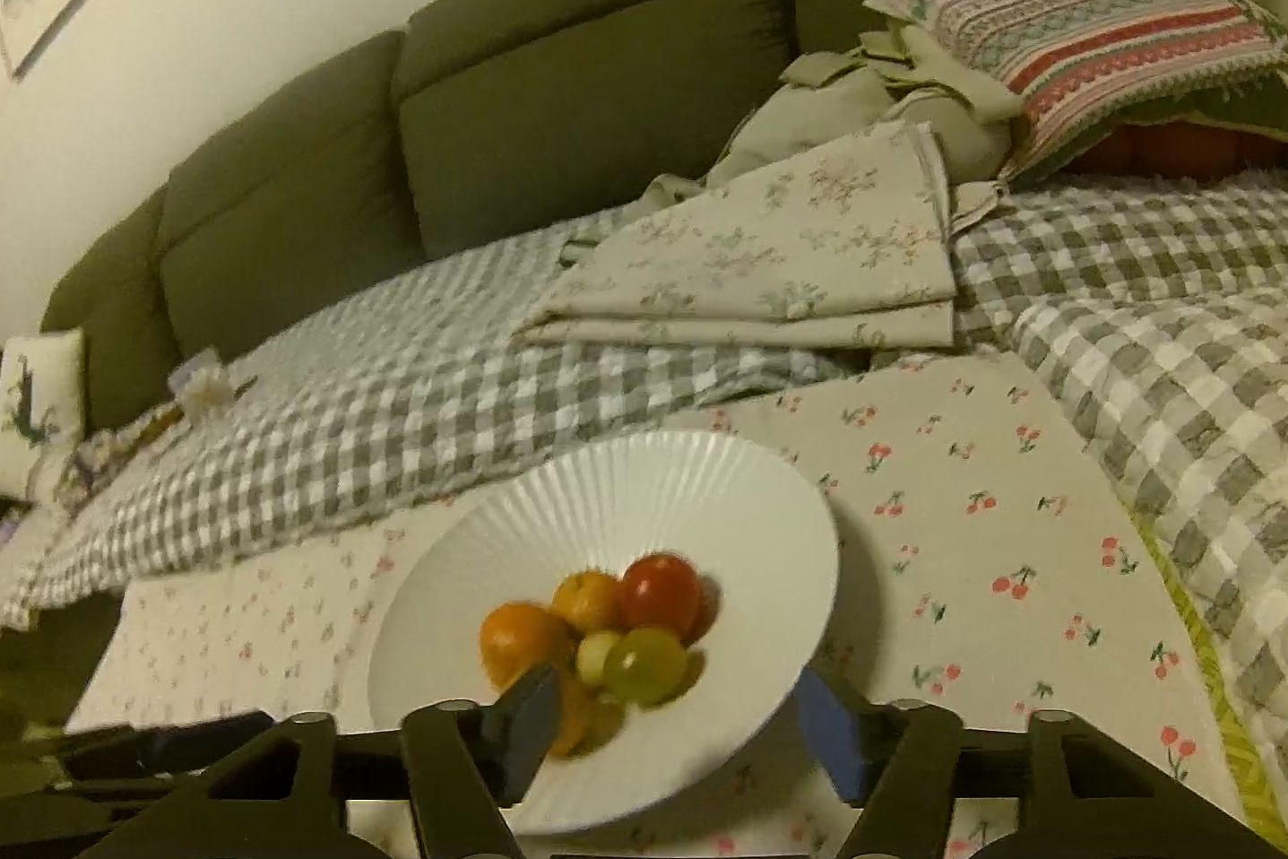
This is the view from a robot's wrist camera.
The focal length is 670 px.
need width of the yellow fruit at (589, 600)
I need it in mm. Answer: 30 mm
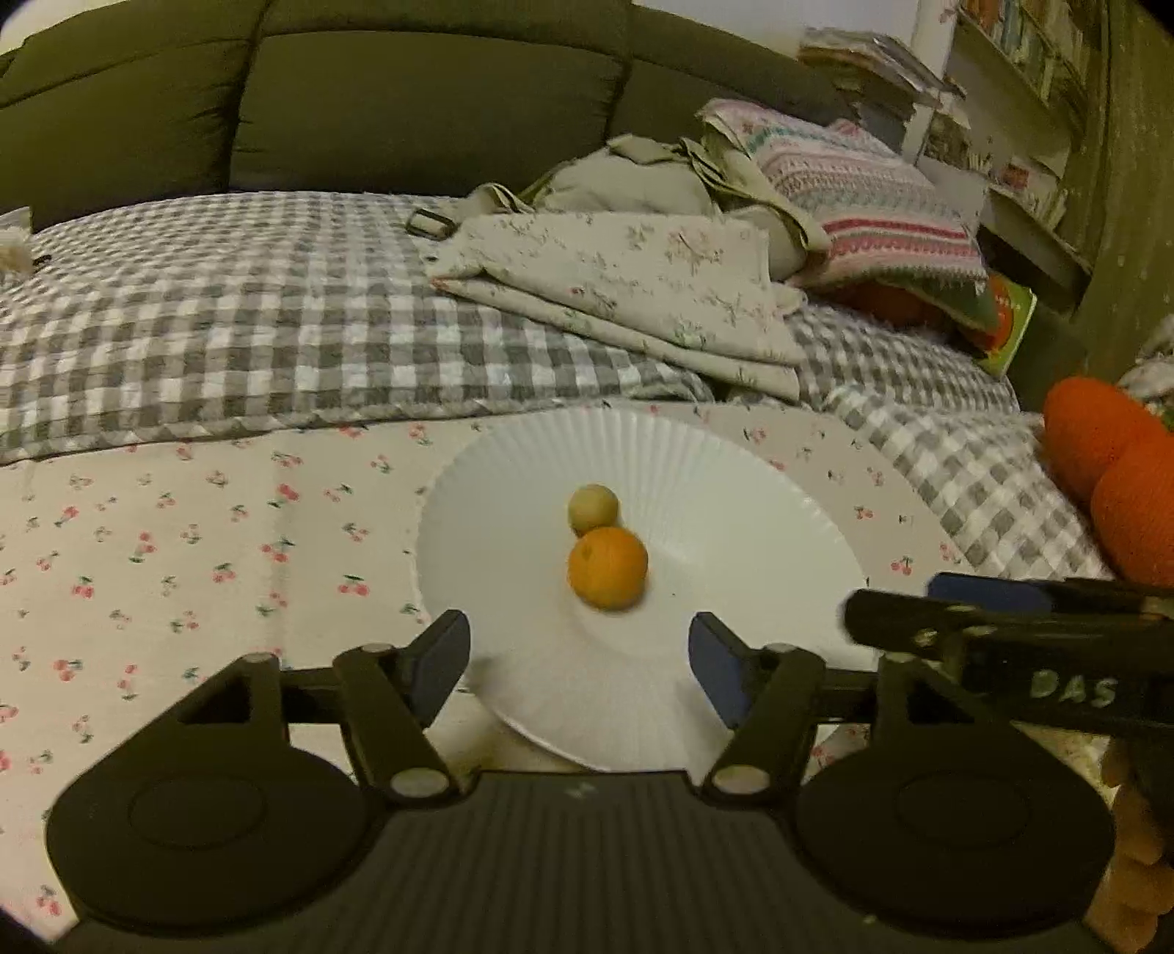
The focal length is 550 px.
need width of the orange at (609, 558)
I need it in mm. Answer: 36 mm
